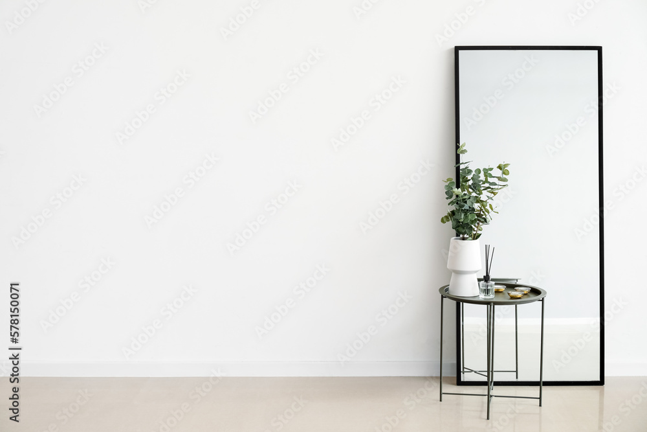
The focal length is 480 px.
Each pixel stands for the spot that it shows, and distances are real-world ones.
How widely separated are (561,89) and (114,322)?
3068 mm

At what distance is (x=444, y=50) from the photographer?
9.55 ft

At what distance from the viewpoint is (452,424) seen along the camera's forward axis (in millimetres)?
2408

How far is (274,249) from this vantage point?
9.82 feet

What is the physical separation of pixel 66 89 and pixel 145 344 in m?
1.65

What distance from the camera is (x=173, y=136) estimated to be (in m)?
2.96

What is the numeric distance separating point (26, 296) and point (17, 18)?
1710 mm

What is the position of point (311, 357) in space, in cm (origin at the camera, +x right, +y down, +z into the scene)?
(-7, 89, 302)

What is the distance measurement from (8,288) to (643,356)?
3.96 metres

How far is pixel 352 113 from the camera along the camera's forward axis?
2.94 metres

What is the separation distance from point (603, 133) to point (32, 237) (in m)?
3.56

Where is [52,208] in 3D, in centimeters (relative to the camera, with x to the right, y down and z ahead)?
(-169, -5, 301)

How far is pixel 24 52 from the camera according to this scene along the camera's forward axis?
2.97 metres

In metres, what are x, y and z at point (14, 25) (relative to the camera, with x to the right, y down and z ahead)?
(-1.89, -1.16, 2.95)

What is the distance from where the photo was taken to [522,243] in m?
2.87

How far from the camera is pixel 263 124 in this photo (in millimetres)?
2945

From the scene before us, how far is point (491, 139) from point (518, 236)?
1.96 ft

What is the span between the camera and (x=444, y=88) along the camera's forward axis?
115 inches
